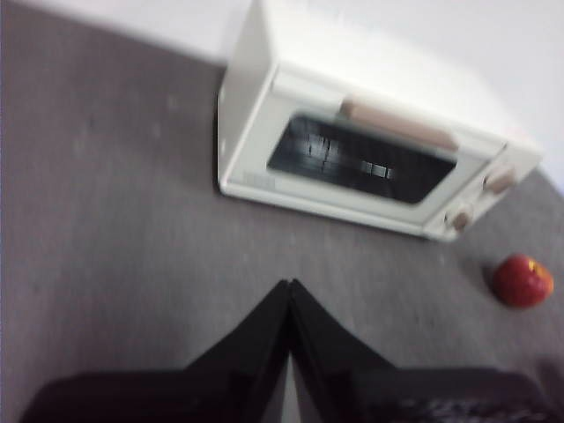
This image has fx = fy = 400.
Camera-to-pixel column 424, row 275 range, in cm? Answer: 56.2cm, roughly.
How far away does pixel column 123, row 218 sit from the point where this was shot, in cm? Answer: 41.8cm or so.
Depth-wise, which is further back, pixel column 23, row 114 or pixel column 412, row 238? Answer: My answer is pixel column 412, row 238.
What distance separates pixel column 279, row 290 from the camera, in cm? Answer: Pixel column 279, row 290 sits about 12.2cm away.
What's the depth to pixel column 530, row 59, in cm? Answer: It's 79.5cm away.
